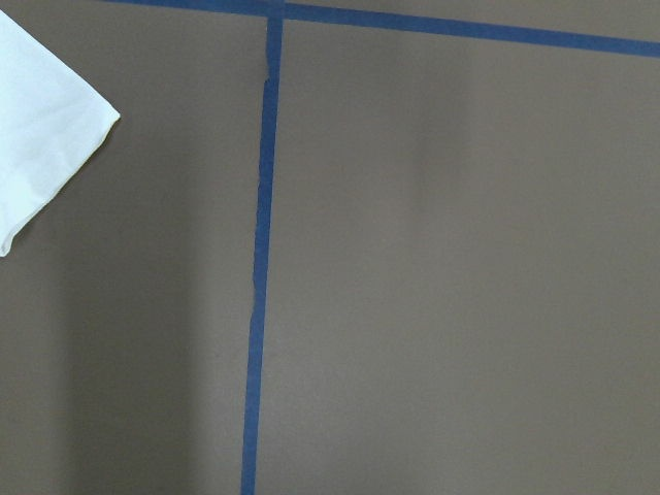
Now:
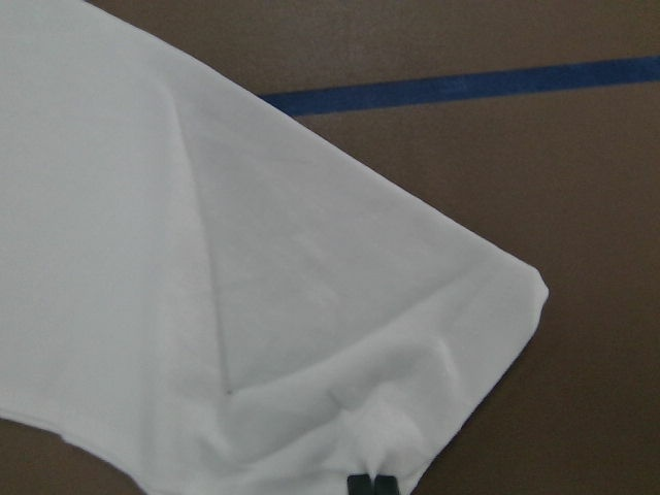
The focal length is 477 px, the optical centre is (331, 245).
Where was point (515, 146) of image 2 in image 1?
[116, 32]
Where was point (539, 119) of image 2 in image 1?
[134, 17]
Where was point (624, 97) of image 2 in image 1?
[187, 12]
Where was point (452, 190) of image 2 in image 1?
[75, 52]
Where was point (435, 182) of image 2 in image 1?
[66, 45]
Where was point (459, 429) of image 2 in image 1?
[60, 184]
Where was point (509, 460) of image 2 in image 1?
[86, 203]
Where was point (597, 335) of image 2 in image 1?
[144, 147]
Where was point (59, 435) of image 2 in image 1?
out of view
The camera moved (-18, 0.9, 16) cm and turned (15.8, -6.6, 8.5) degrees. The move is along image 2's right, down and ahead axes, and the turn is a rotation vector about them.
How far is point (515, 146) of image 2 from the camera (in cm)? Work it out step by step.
Same point in image 1: (116, 32)
Lens distortion: small
With the camera's turn undone = (116, 32) rotated by (-15.8, 6.6, -8.5) degrees = (175, 207)
Parallax in x = 175 − 515 = -340 px
Pixels from centre = 175 − 331 = -156 px
Depth = (focal length × move right − pixels from centre × move ahead) / parallax = (477 × (-18) − (-156) × 16) / (-340) = (-8586 − (-2496)) / (-340) = -6090 / (-340) = 17.9 cm
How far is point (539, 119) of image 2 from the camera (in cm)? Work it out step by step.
Same point in image 1: (134, 17)
Lens distortion: small
With the camera's turn undone = (134, 17) rotated by (-15.8, 6.6, -8.5) degrees = (189, 192)
Parallax in x = 189 − 539 = -350 px
Pixels from centre = 189 − 331 = -142 px
Depth = (focal length × move right − pixels from centre × move ahead) / parallax = (477 × (-18) − (-142) × 16) / (-350) = (-8586 − (-2272)) / (-350) = -6314 / (-350) = 18.0 cm
